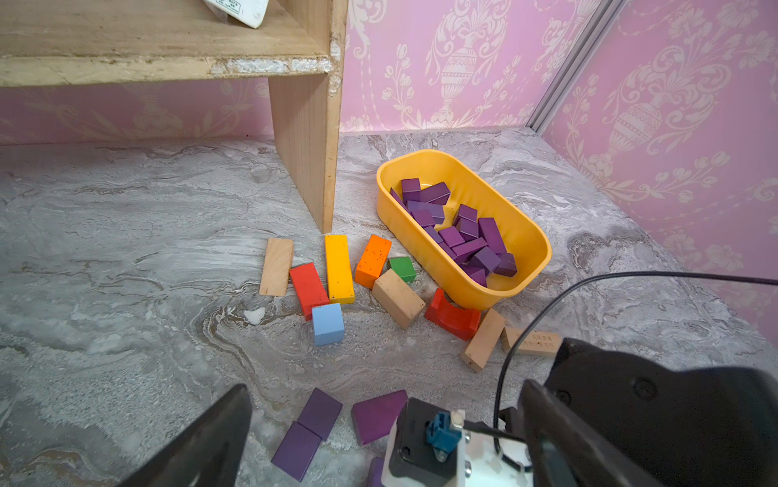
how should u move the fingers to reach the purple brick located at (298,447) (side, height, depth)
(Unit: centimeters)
You'd move 7.3 cm to the left, 16.0 cm down and 6.8 cm forward.
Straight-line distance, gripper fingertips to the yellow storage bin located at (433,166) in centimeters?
The yellow storage bin is 41.6 cm away.
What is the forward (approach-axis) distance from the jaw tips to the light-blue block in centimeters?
About 16.0 cm, forward only.
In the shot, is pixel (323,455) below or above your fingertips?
In the shot, pixel (323,455) is below the fingertips.
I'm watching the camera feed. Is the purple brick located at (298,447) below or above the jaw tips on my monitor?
The purple brick located at (298,447) appears below the jaw tips in the picture.
